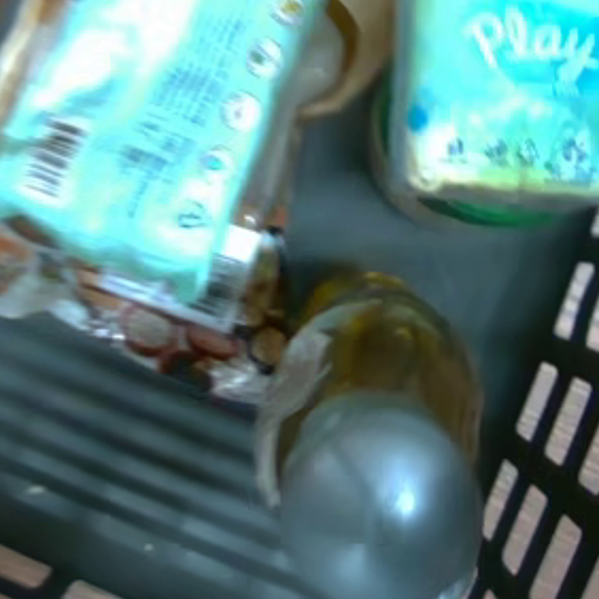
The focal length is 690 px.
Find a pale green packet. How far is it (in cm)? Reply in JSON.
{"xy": [130, 141], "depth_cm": 21.5}
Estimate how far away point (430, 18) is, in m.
0.154
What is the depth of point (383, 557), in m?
0.100
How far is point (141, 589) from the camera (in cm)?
26.1
